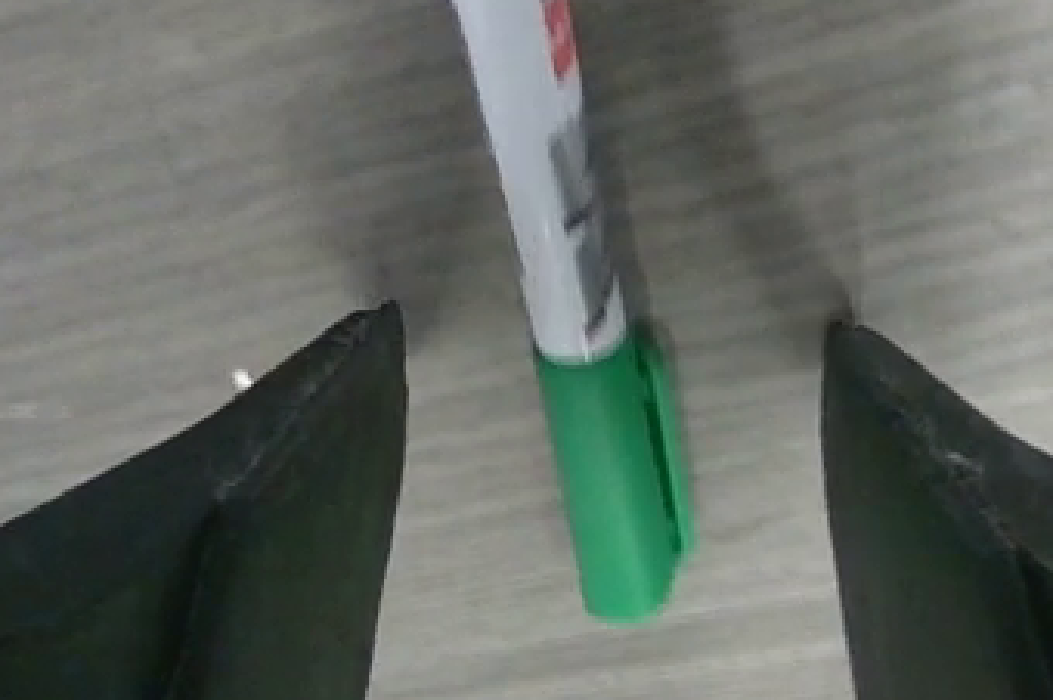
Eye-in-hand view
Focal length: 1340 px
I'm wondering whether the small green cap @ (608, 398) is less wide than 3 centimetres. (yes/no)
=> yes
